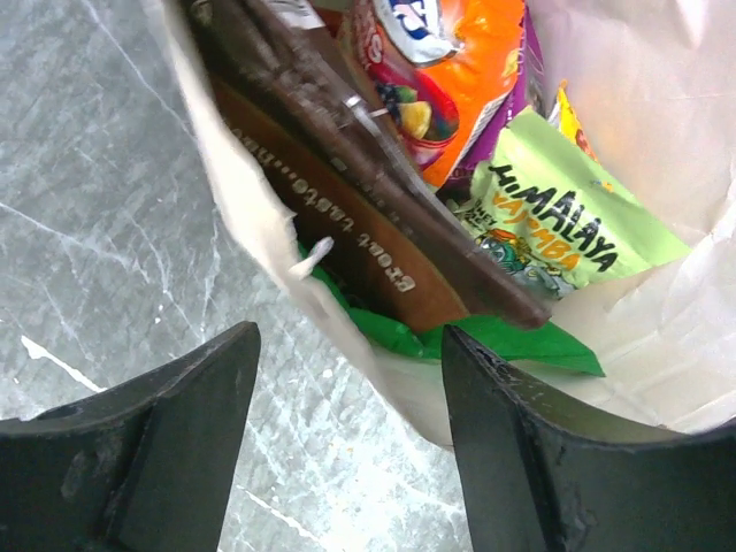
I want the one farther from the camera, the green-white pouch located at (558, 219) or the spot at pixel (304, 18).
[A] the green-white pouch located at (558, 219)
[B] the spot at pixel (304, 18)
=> A
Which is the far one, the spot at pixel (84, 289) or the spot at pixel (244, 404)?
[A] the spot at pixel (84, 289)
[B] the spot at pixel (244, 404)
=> A
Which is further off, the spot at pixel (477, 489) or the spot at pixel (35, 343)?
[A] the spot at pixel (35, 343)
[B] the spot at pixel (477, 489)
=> A
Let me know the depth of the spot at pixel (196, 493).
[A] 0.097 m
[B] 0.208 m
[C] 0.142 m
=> A
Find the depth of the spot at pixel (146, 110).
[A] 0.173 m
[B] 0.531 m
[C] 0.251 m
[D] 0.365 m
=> D
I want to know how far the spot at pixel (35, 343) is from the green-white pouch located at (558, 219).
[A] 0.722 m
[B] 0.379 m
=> B
